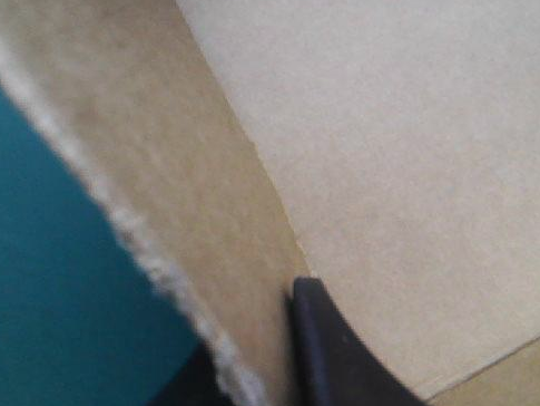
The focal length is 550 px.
Of the spot at pixel (307, 394) and the spot at pixel (369, 117), the shallower in depth is the spot at pixel (307, 394).
The spot at pixel (369, 117) and the spot at pixel (302, 131) are 22 millimetres apart.
The camera's distance to the spot at pixel (316, 138) comes out to 181 millimetres.
The real-world distance between the spot at pixel (59, 208) and the spot at pixel (307, 394) is approximately 130 millimetres.
Measured from the camera, the spot at pixel (59, 208) is 186 millimetres away.
A straight line from the spot at pixel (413, 20) to the spot at pixel (254, 96) would be 56 millimetres long.
Relative to the camera, the spot at pixel (413, 20) sits at a depth of 173 millimetres.
